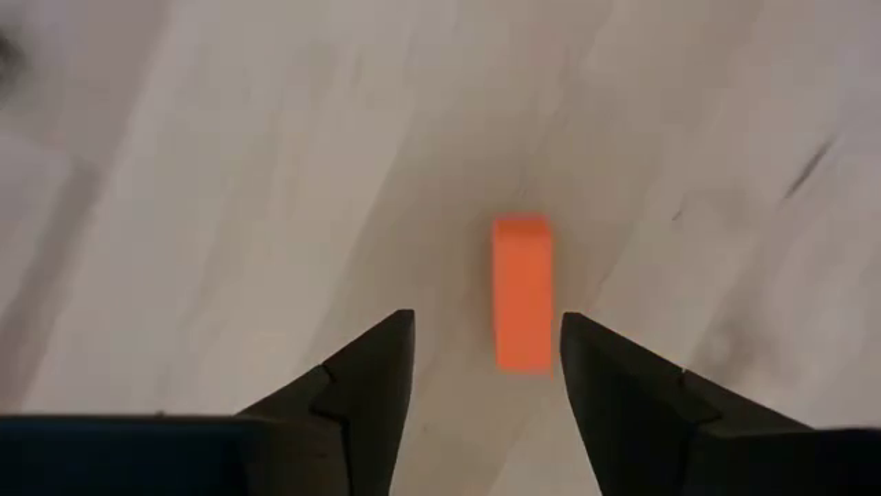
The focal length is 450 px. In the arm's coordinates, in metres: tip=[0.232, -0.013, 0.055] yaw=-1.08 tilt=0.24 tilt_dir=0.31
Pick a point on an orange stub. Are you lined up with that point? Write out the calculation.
Orange stub: pixel (523, 288)
Spot straight below the gripper: (463, 283)
Error right in the picture ≈ 0.021 m
Error up in the picture ≈ 0.000 m
Picture right, in the arm's axes = (cos(yaw), sin(yaw)) = (cos(-1.08), sin(-1.08)) = (0.471, -0.882)
Picture up, in the arm's axes = (-sin(yaw), cos(yaw)) = (0.882, 0.471)
Move = error right × picture right + error up × picture up = 0.021 × (0.471, -0.882) + 0.000 × (0.882, 0.471) = (0.010, -0.019) m
Target = tip + move = (0.232, -0.013) + (0.010, -0.019) = (0.242, -0.032) m
Length of the move = √(0.010² + (-0.019)²) = 0.021 m
Lined up (within 0.02 m)? 0.021 ≥ 0.02, so no
